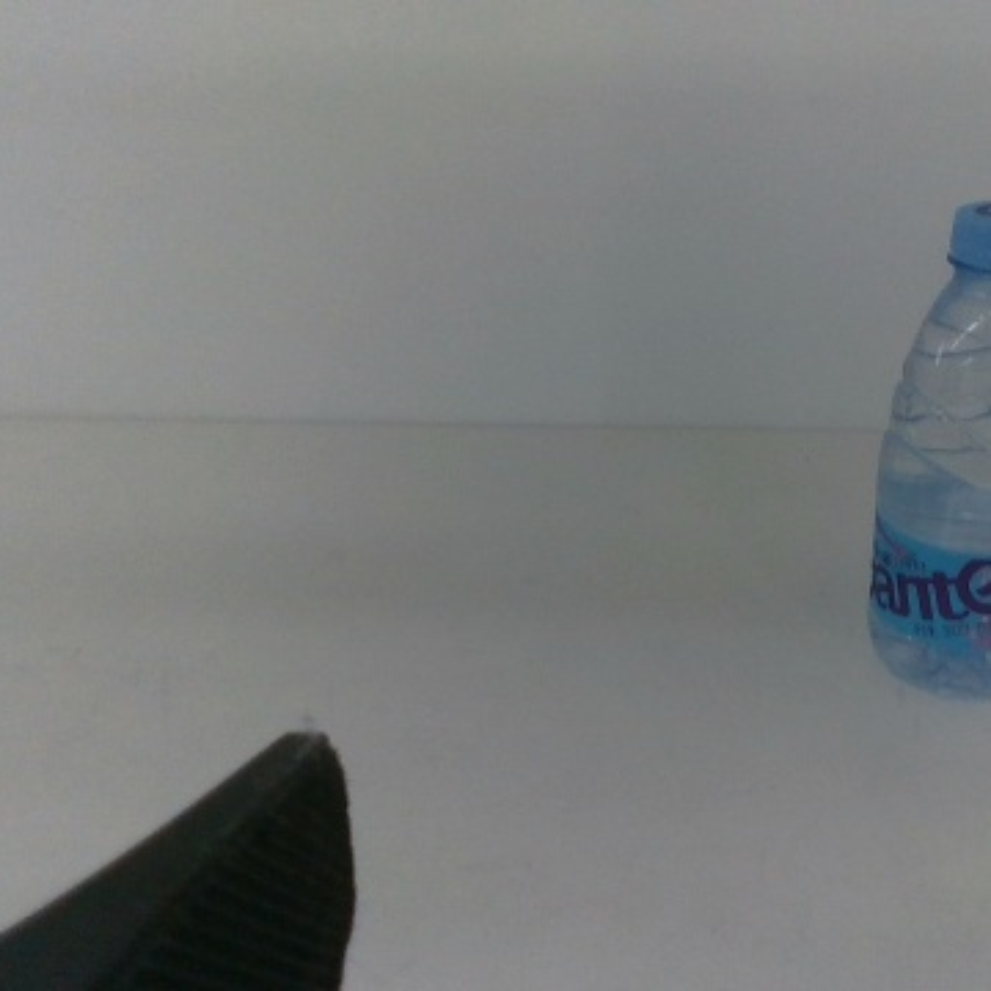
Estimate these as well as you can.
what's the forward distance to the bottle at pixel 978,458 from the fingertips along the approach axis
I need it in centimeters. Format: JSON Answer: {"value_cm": 28.5}
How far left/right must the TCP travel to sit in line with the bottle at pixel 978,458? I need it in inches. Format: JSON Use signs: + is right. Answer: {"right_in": 3.7}
